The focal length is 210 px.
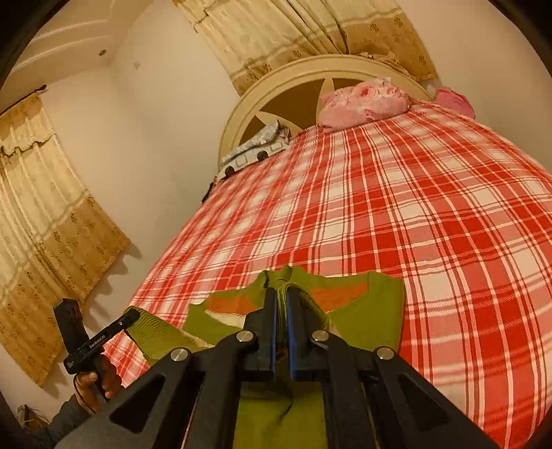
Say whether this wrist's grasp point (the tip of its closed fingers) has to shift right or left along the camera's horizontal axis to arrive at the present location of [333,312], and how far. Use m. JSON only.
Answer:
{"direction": "right", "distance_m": 0.079}

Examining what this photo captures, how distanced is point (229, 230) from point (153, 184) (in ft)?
5.050

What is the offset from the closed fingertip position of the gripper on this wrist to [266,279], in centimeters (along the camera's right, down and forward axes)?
(-2.2, 4.6, 28.4)

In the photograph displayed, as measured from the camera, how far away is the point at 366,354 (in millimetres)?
70

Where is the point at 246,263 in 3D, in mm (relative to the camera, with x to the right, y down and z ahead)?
(-75, 63, 511)

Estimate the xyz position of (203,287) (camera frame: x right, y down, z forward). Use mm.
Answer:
(-196, 132, 530)

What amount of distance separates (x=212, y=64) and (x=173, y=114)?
2.049ft

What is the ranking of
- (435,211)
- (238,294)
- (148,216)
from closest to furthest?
1. (435,211)
2. (238,294)
3. (148,216)

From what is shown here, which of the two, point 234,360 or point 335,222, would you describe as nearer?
point 234,360

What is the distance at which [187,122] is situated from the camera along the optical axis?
1.642 metres

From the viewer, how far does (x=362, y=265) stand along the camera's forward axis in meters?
0.333

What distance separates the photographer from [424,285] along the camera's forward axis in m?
0.241

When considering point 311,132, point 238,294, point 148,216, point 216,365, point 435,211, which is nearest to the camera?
point 216,365

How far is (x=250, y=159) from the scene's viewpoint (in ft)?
4.582

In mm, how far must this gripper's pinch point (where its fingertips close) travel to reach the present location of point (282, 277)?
258

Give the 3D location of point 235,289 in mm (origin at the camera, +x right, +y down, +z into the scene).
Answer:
(-93, 115, 454)

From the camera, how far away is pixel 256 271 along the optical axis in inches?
18.39

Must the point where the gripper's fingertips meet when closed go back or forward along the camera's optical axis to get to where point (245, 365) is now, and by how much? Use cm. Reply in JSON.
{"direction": "back", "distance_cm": 6.1}

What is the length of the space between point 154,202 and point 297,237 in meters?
1.774

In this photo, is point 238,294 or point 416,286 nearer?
point 416,286

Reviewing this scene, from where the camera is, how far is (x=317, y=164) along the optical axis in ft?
2.564

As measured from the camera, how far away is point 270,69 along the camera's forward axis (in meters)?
1.230

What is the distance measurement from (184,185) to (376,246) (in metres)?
2.198

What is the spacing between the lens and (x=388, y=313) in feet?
0.769

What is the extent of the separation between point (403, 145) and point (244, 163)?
1095 millimetres

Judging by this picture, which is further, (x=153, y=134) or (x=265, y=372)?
(x=153, y=134)

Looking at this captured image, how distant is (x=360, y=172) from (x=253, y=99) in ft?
4.246
